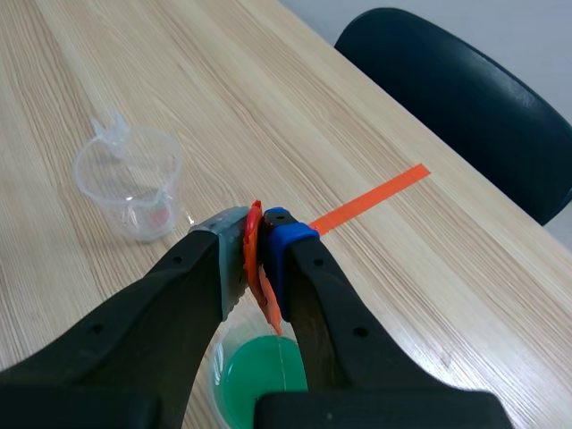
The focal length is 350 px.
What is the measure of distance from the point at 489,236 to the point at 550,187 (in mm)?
113

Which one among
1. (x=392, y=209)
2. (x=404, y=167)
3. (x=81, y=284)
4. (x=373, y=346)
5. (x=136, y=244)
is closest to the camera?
(x=373, y=346)

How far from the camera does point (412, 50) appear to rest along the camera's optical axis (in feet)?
1.787

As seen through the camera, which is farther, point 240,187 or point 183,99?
point 183,99

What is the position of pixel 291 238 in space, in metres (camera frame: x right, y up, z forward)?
(0.000, -0.007, 0.102)

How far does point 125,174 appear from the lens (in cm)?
40.8

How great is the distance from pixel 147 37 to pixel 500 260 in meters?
0.606

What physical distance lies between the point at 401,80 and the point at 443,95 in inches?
2.86

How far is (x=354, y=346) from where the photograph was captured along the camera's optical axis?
62mm

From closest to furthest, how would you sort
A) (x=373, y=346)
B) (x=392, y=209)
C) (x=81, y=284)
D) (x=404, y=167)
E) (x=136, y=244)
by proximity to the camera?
(x=373, y=346) → (x=81, y=284) → (x=136, y=244) → (x=392, y=209) → (x=404, y=167)

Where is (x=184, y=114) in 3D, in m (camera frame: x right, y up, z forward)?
(-0.145, 0.133, 0.474)

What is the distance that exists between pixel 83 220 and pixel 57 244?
34mm

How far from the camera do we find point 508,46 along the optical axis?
69.7cm

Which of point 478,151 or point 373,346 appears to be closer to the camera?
point 373,346

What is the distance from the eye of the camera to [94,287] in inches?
13.14

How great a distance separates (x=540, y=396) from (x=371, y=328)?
0.371m

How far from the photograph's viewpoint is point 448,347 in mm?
341

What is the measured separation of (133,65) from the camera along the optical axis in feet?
1.700

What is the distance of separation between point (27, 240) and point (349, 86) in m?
0.469

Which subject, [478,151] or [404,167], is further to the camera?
[478,151]

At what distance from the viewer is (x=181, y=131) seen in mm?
457

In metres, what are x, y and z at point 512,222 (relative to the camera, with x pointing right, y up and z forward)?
(0.278, -0.012, 0.436)

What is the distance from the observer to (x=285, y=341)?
1.007ft
